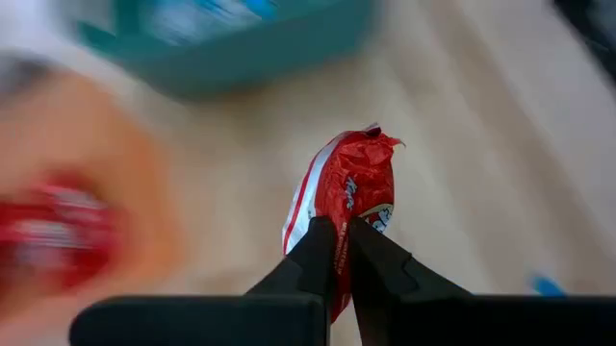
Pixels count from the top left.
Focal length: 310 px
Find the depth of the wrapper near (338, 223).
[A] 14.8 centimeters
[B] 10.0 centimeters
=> [B] 10.0 centimeters
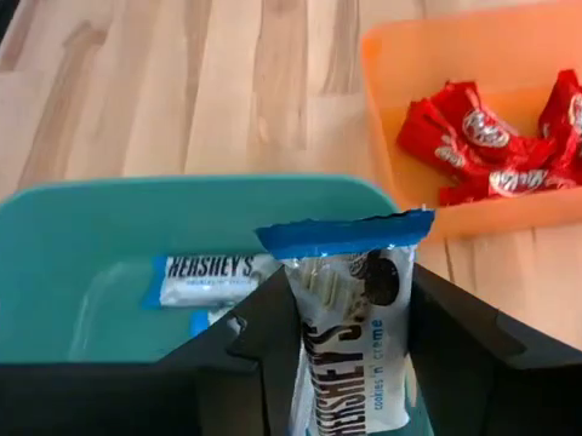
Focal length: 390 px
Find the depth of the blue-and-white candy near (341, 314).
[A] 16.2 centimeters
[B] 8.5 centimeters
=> [B] 8.5 centimeters
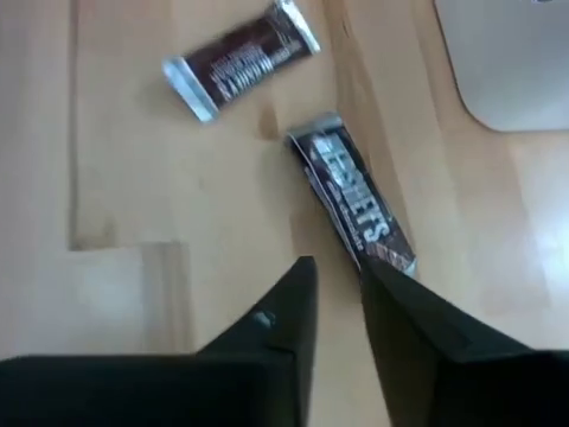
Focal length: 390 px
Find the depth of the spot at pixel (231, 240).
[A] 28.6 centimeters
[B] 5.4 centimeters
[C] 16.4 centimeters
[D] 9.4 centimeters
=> [C] 16.4 centimeters
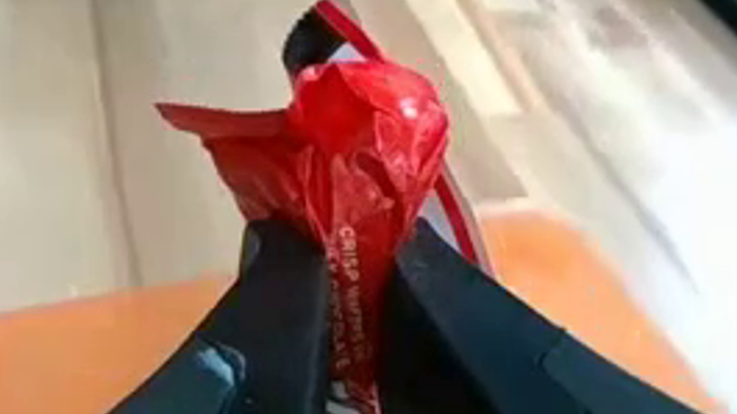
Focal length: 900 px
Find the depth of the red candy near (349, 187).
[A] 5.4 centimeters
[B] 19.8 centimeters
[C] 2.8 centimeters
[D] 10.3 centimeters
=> [D] 10.3 centimeters
